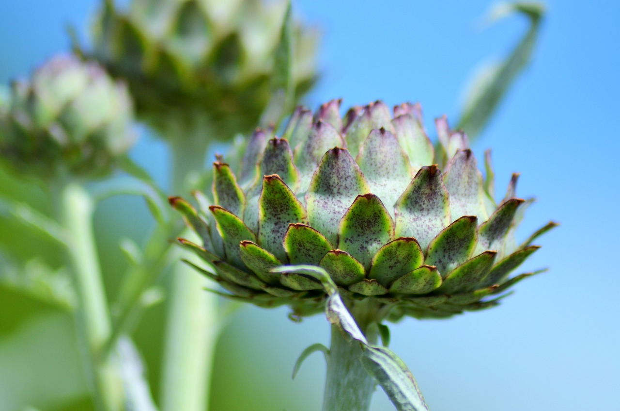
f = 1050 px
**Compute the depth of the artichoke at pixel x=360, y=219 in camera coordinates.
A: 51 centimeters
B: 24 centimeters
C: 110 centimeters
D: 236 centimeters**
B

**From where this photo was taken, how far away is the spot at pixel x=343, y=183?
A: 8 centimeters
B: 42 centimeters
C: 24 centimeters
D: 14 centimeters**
C

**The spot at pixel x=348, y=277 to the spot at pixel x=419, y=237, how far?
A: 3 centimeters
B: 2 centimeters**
B

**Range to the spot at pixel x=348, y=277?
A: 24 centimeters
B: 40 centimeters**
A

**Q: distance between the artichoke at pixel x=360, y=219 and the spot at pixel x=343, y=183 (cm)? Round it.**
1 centimeter.

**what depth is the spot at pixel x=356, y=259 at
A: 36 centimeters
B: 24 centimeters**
B

